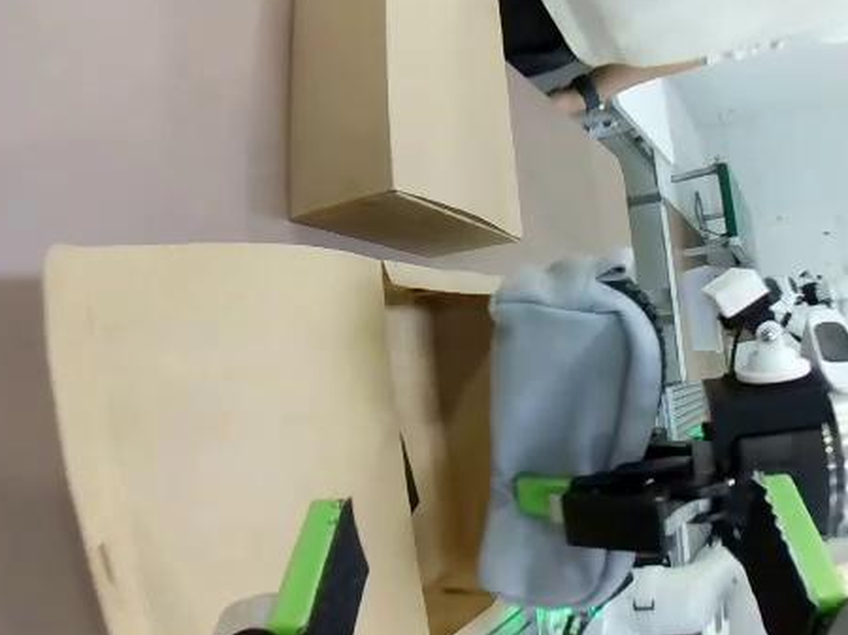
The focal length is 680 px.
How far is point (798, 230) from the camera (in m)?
3.384
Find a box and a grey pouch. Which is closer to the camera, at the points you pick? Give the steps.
Box: at (400, 123), depth ≈ 40.3 cm
Grey pouch: at (577, 353), depth ≈ 34.5 cm
Comparison: 34.5 < 40.3
Answer: grey pouch
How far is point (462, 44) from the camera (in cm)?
48.6
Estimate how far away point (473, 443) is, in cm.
57.6
